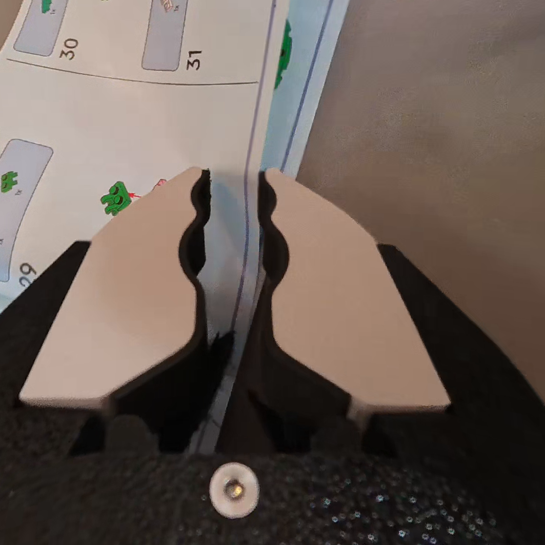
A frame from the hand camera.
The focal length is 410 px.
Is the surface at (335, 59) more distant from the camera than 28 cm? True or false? false
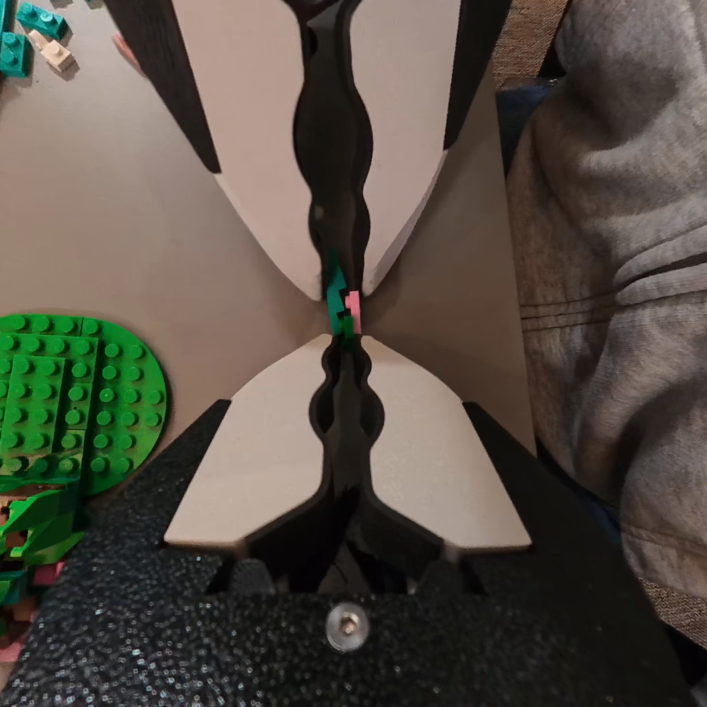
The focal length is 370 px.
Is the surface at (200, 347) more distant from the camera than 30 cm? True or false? false
